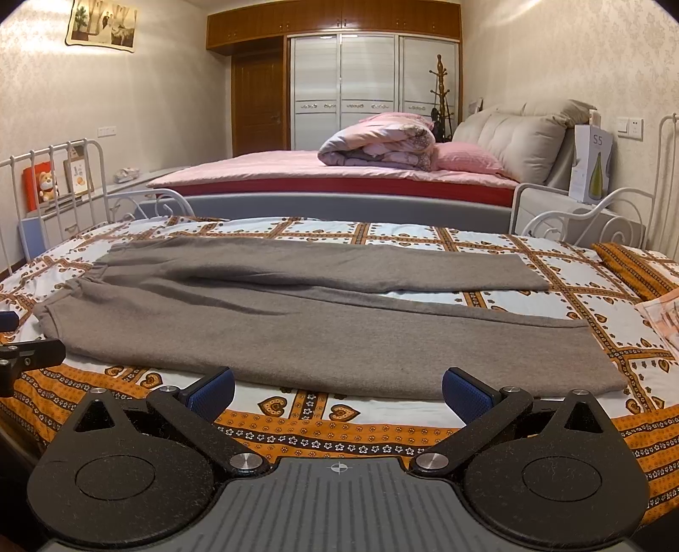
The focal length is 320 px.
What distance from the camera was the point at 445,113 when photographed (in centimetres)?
317.4

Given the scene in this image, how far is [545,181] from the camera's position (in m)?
1.180

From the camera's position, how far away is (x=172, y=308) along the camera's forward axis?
398 millimetres

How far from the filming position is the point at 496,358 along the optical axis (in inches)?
12.62

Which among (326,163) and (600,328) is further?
(326,163)

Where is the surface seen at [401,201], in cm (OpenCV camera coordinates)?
(25.2, -37.6, 126.2)

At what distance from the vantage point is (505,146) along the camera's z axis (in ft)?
4.541

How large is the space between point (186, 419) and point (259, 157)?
226.7 centimetres

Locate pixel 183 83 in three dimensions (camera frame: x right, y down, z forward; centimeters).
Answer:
(-190.6, -253.5, 288.5)

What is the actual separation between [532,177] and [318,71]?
130.74 inches

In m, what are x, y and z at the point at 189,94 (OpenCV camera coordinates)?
(-1.884, -2.492, 3.080)

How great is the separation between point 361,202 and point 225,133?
393.7 centimetres

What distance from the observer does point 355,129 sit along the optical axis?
1427 mm

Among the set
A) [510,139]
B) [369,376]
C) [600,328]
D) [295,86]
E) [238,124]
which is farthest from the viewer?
[238,124]

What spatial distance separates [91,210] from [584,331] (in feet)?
8.538

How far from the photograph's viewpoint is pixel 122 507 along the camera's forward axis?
0.035 metres

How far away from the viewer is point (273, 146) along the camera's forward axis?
4.076m

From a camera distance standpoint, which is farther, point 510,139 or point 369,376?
point 510,139

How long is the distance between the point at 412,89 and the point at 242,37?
2.381m

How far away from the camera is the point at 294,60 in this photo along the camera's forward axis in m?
3.264

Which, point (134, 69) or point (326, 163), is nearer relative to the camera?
point (326, 163)

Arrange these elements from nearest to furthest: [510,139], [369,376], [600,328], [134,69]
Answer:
[369,376], [600,328], [510,139], [134,69]

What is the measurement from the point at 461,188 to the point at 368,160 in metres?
0.459
